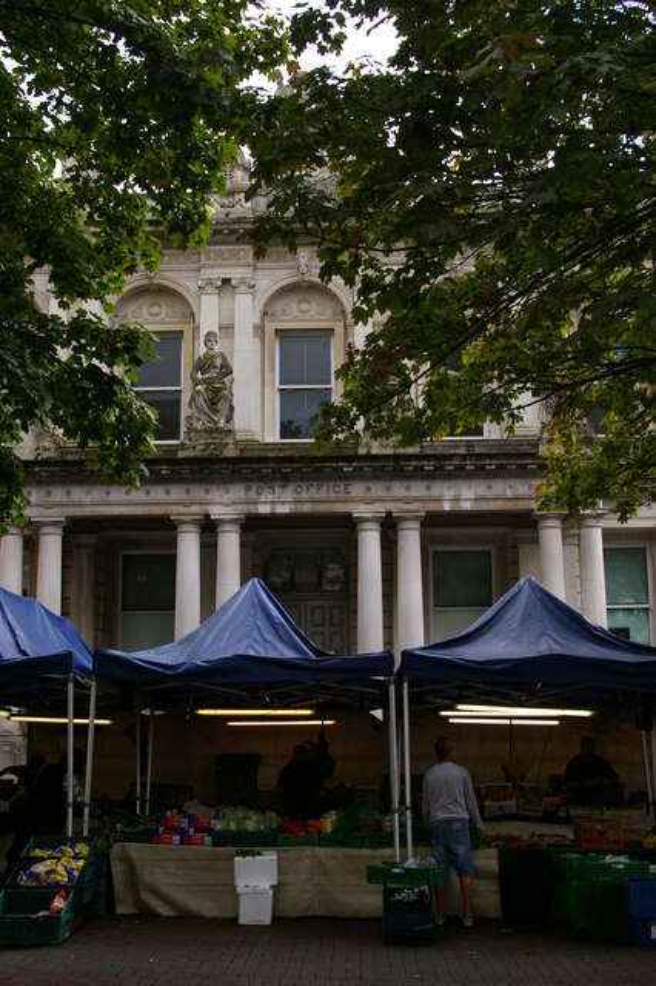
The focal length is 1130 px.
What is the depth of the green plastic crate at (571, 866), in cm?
1168.8
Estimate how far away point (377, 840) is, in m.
12.625
